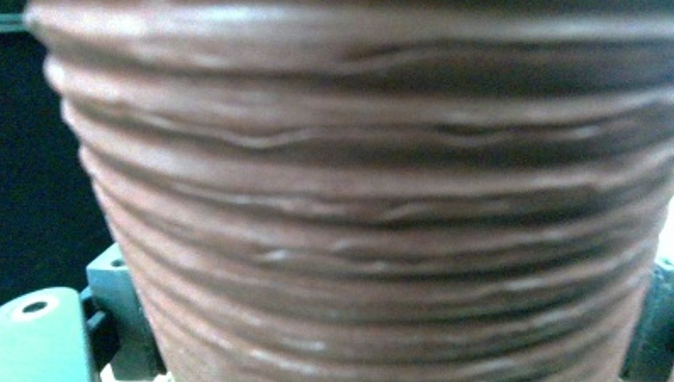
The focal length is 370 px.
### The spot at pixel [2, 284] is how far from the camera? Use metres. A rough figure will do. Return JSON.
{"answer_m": 1.00}

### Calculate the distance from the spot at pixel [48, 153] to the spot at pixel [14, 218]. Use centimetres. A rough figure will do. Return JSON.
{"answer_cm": 19}

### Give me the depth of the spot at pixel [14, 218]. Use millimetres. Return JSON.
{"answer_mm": 1004}

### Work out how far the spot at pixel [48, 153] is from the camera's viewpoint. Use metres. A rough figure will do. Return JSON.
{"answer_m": 1.06}

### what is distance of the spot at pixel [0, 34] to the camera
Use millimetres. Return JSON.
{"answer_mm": 920}

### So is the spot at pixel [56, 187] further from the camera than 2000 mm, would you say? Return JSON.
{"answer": false}

